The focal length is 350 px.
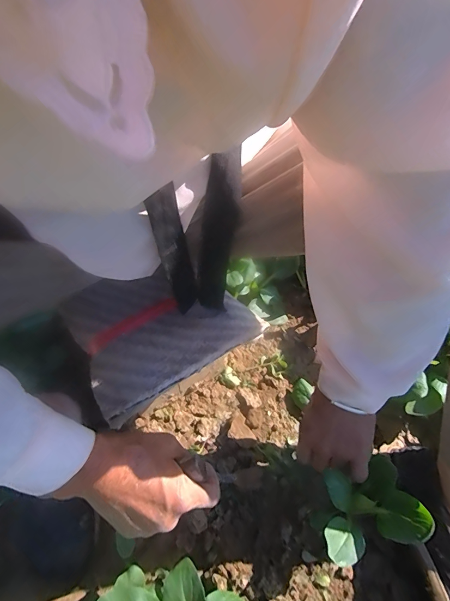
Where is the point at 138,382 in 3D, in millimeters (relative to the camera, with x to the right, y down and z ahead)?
(-87, 83, 350)

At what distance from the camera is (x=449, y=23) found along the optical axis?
0.116m

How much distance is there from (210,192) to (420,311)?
185mm

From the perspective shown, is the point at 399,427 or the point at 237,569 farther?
the point at 399,427

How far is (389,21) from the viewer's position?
0.123 metres

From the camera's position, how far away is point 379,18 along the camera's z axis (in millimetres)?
124

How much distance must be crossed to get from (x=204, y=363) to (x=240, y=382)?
0.206 metres

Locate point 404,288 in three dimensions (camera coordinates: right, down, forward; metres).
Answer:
(0.115, -0.008, 0.222)

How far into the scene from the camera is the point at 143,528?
290mm

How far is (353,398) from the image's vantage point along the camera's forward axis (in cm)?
34.3

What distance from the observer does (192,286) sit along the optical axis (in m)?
0.363

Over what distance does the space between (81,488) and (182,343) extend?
158mm

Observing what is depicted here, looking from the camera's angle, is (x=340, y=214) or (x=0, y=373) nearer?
(x=340, y=214)

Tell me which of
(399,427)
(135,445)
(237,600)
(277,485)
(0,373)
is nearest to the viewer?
(0,373)

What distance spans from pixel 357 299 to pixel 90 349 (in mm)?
295

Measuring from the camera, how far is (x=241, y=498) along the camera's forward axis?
452 millimetres

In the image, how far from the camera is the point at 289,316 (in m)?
0.617

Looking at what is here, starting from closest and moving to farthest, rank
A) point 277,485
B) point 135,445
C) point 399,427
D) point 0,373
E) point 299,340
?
point 0,373
point 135,445
point 277,485
point 399,427
point 299,340

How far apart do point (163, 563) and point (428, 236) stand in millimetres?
454

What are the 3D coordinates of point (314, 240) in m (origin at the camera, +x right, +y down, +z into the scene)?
(0.067, -0.046, 0.262)

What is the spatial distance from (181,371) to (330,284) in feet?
0.576

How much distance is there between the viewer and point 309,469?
46.5 cm

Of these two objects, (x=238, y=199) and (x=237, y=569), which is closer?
(x=238, y=199)
